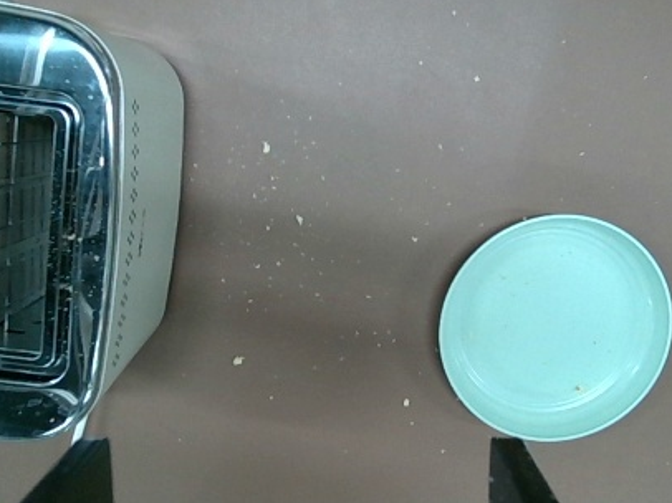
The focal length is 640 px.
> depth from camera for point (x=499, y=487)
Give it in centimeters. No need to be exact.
~14 centimeters
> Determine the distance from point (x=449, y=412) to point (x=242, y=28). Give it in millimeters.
~373 millimeters
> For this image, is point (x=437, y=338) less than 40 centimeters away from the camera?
No
